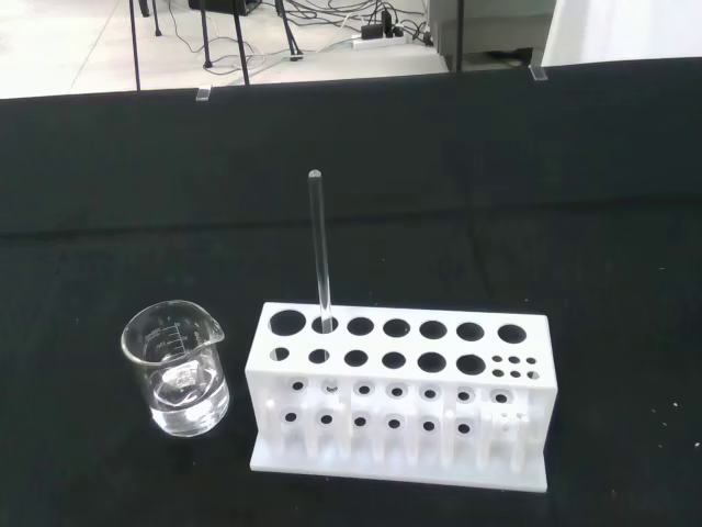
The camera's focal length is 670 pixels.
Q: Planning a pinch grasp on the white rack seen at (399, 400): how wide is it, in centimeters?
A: 13.2
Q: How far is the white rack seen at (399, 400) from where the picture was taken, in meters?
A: 0.509
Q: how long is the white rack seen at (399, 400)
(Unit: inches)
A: 8.9
